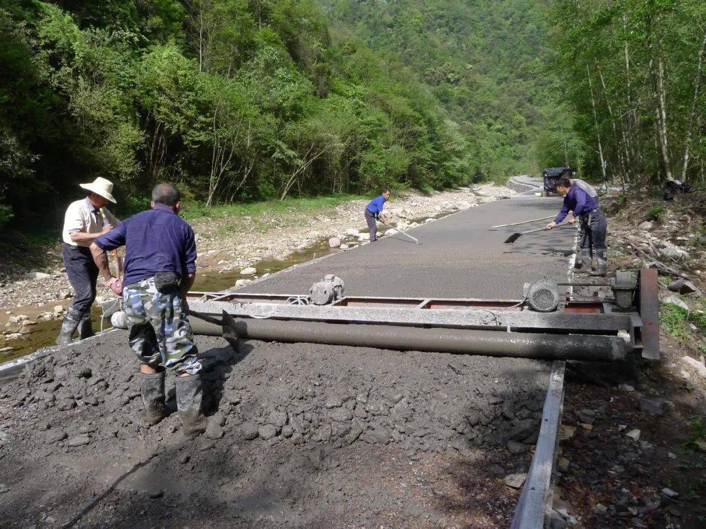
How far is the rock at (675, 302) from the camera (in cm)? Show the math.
Opposite edges: (662, 298), (688, 306)
True size ≈ 30.4 cm
Size in the image = √((688 - 662)² + (306 - 298)²) = 27 px
Focal length ≈ 450 px
Depth = focal length · true size / size in the image = 450 · 30.4 / 27 = 506.7 cm
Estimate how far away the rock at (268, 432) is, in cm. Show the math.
Opposite edges: (258, 430), (278, 430)
True size ≈ 13.3 cm
Size in the image = 278 - 258 = 20 px
Depth = focal length · true size / size in the image = 450 · 13.3 / 20 = 299.2 cm
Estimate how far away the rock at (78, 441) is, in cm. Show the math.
Opposite edges: (67, 444), (90, 438)
True size ≈ 15.4 cm
Size in the image = √((90 - 67)² + (444 - 438)²) = 24 px
Depth = focal length · true size / size in the image = 450 · 15.4 / 24 = 288.8 cm
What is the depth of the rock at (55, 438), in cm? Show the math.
Opposite edges: (45, 440), (68, 434)
True size ≈ 15.5 cm
Size in the image = √((68 - 45)² + (440 - 434)²) = 24 px
Depth = focal length · true size / size in the image = 450 · 15.5 / 24 = 290.6 cm
